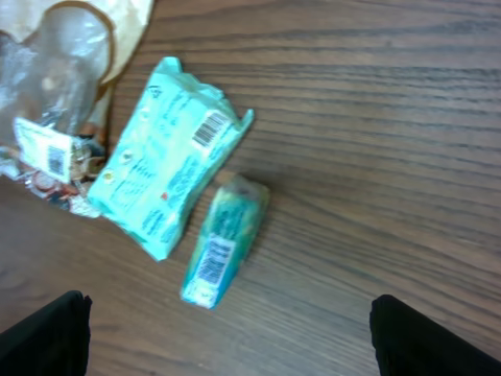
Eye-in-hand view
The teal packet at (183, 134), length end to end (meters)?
0.121 m.
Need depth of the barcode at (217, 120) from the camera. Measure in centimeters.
21.9 cm.
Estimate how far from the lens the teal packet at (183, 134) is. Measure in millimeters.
224 mm.
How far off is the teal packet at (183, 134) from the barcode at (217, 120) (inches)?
1.0 in.
